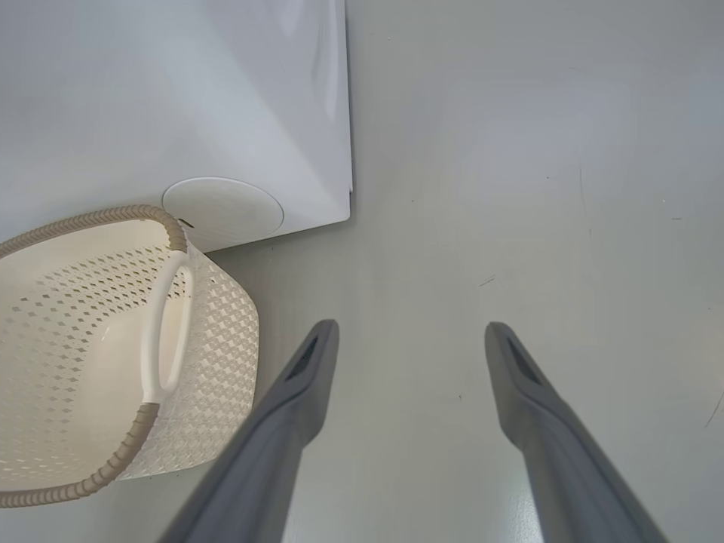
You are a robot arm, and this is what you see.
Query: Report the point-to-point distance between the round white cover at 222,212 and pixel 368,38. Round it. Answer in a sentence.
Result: Measured in 3D, the distance from the round white cover at 222,212 to pixel 368,38 is 0.36m.
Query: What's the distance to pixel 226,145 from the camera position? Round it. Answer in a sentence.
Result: Relative to the camera, pixel 226,145 sits at a depth of 0.28m.
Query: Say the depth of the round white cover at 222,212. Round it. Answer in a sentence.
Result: The depth of the round white cover at 222,212 is 0.36m.
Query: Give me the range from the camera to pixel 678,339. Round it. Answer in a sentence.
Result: The z-distance from the camera to pixel 678,339 is 0.25m.
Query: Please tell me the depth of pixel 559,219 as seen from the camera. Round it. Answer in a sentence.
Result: The range from the camera to pixel 559,219 is 0.32m.
